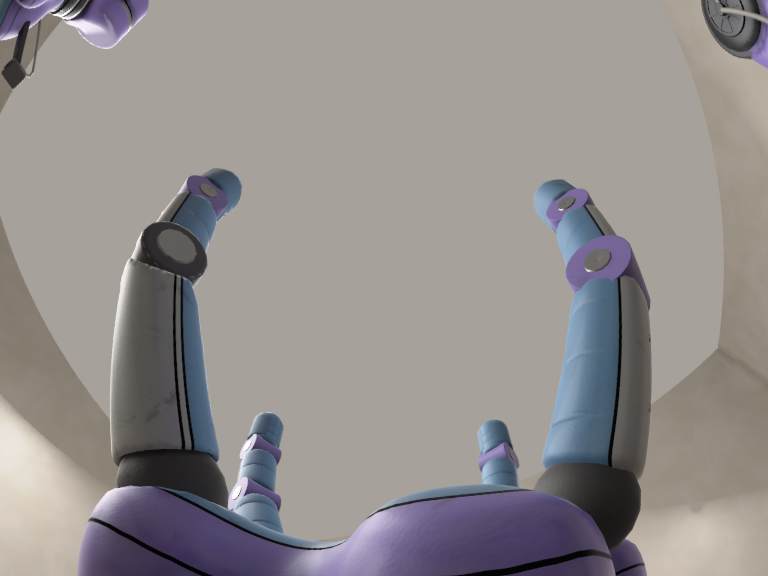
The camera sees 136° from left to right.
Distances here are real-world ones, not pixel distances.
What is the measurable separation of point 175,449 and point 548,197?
5.75 inches

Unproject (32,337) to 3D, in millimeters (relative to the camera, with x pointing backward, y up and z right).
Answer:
(-1289, -351, -2495)

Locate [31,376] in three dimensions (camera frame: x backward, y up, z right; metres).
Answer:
(-1.180, -0.600, -2.390)

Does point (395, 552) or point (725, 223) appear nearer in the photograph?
point (395, 552)

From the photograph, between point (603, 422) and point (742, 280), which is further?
point (742, 280)

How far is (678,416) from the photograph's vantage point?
155.3 cm

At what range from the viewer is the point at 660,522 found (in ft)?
3.456

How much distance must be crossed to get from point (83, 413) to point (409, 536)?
9.165ft

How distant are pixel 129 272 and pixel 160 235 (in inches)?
0.53

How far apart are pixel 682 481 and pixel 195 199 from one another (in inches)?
101.68

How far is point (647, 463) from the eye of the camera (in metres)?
1.451

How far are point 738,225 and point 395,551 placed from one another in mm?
2682

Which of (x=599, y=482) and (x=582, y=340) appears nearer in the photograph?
(x=599, y=482)

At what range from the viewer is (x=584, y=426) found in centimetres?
4.8

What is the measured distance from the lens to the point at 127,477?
36 mm

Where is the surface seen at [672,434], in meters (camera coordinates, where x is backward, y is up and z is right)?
(-1.482, -1.046, 2.061)

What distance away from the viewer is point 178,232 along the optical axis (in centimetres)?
7.9

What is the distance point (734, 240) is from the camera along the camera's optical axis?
1.267 meters

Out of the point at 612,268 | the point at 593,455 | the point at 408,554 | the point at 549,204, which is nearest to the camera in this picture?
the point at 408,554

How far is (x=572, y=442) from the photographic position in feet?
0.157

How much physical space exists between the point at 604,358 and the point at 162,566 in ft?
0.274

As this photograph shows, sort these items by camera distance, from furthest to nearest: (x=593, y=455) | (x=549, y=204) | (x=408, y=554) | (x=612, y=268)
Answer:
1. (x=549, y=204)
2. (x=612, y=268)
3. (x=593, y=455)
4. (x=408, y=554)

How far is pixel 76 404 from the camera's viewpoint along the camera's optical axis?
147.5 centimetres
